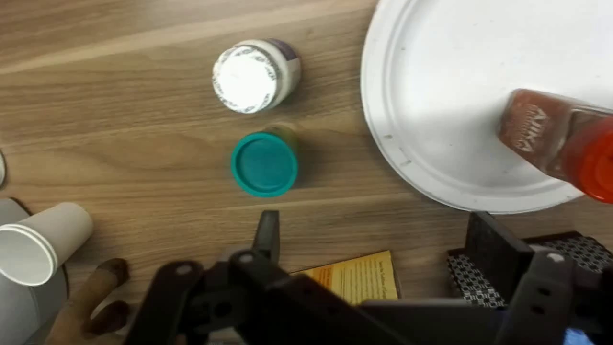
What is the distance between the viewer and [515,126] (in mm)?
247

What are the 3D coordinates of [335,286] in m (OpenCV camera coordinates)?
(0.024, 0.099, 0.310)

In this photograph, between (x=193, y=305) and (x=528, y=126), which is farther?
(x=528, y=126)

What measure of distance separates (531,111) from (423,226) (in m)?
0.132

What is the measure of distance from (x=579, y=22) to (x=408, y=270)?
0.779 ft

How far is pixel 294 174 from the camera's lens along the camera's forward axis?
10.15 inches

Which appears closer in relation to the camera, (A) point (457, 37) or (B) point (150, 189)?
(A) point (457, 37)

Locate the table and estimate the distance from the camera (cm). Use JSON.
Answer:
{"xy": [144, 158], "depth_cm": 33.1}

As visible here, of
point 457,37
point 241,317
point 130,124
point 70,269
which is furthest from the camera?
point 70,269

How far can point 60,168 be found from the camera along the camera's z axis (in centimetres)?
34.7

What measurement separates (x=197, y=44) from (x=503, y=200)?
0.914 ft

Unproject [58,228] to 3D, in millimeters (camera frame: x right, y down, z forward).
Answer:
(-232, 50, 327)

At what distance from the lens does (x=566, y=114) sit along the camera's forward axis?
19.7 centimetres

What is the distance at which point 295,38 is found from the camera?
0.903 feet

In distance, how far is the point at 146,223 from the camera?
35.8 cm

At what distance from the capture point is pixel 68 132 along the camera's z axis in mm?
331

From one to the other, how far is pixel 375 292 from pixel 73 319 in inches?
10.51

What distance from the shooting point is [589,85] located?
0.848 feet

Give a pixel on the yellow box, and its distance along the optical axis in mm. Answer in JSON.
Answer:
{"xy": [358, 278], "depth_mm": 309}
